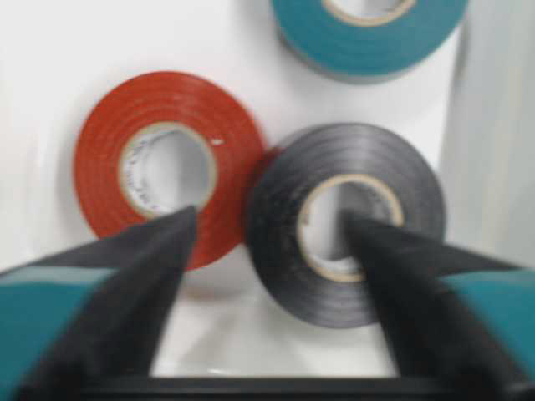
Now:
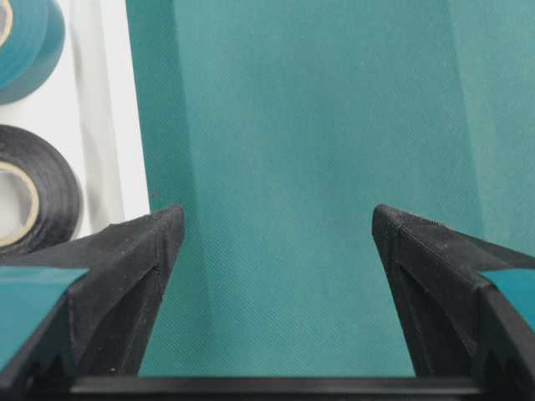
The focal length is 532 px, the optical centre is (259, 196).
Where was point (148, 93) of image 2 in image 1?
out of view
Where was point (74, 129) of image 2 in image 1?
[435, 143]
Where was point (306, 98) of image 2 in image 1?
out of view
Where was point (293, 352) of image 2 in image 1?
out of view
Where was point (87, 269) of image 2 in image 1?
on the gripper
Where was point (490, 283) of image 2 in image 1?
on the gripper
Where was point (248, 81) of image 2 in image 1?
out of view
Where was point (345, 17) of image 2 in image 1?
out of view
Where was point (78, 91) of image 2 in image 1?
[452, 95]
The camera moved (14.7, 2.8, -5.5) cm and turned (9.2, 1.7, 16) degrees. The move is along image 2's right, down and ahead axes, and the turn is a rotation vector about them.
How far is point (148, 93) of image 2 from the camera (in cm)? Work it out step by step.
Same point in image 1: out of view, so can't triangulate
Depth ≈ 25.8 cm
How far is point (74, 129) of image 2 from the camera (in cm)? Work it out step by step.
Same point in image 1: (435, 143)
Lens distortion: small
Without the rotation = (435, 143) rotated by (-9.2, -1.7, -16) degrees = (407, 184)
Shift in x = 407 − 74 = 333 px
Pixels from centre = 407 − 259 = 148 px
Depth = (focal length × move right − pixels from centre × move ahead) / shift = (532 × 14.7 − 148 × (-5.5)) / 333 = (7820.4 − (-814)) / 333 = 8634.4 / 333 = 25.9 cm
